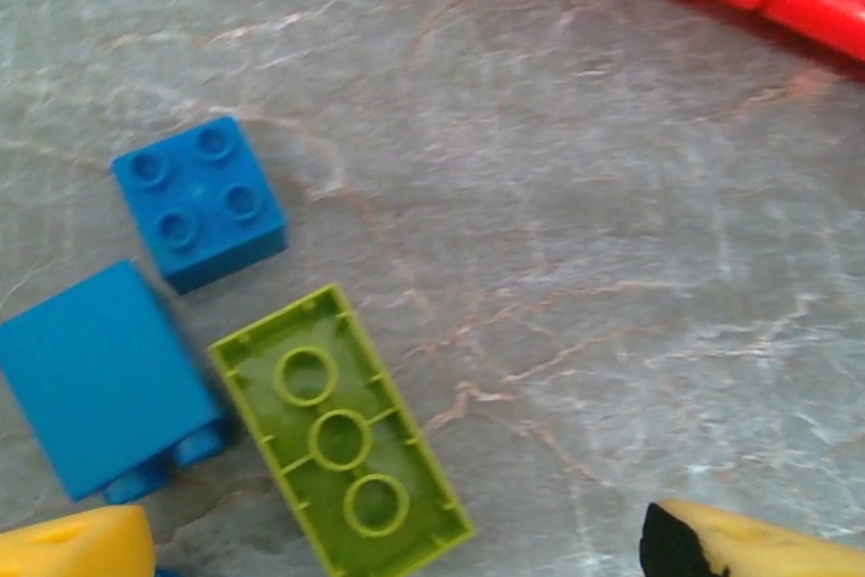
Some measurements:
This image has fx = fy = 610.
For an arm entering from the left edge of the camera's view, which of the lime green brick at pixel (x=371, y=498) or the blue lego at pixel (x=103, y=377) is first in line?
the blue lego
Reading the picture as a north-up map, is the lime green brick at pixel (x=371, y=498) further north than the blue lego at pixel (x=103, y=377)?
no
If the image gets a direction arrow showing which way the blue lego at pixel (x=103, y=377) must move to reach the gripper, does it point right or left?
right
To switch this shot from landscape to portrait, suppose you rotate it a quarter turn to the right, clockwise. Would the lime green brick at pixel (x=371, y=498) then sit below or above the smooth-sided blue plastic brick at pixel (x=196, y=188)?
below
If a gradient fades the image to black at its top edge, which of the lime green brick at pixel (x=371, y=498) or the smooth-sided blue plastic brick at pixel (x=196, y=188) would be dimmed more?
the smooth-sided blue plastic brick
